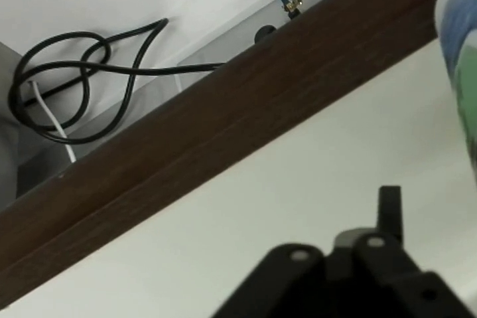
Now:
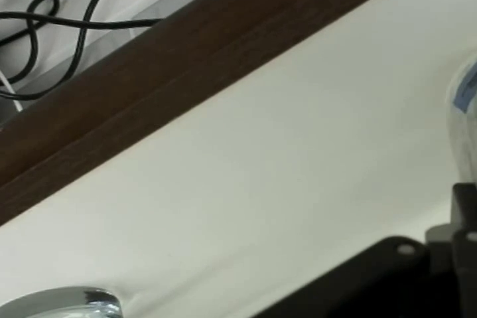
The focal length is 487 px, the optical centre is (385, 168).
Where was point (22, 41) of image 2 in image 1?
[76, 88]
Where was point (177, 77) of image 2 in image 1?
[236, 122]
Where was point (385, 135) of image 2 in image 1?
[439, 177]
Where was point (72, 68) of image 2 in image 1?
[120, 113]
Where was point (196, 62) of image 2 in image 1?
[256, 107]
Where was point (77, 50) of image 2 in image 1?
[126, 95]
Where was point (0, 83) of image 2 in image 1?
[53, 129]
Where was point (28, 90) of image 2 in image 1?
[79, 134]
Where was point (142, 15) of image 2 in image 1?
[187, 61]
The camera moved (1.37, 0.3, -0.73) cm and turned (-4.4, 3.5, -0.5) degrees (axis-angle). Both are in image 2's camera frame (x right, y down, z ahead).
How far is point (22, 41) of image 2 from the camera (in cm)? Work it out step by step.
Same point in image 1: (76, 88)
Lens distortion: small
Corrected for the turn = (76, 88) rotated by (4.4, -3.5, 0.5) degrees = (28, 42)
Disparity in x = 28 − 22 = 6 px, too small to triangulate
Estimated depth ≈ 75.6 cm
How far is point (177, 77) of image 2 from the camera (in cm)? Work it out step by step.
Same point in image 1: (236, 122)
Lens distortion: small
Corrected for the turn = (236, 122) rotated by (4.4, -3.5, 0.5) degrees = (202, 81)
Disparity in x = 202 − 177 = 25 px
Pixels from centre = 202 − 385 = -183 px
Depth = (focal length × move right − pixels from centre × move ahead) ÷ disparity = (487 × 1.37 − (-183) × (-0.73)) ÷ 25 = (667.19 − 133.59) ÷ 25 = 533.6 ÷ 25 = 21.3 cm
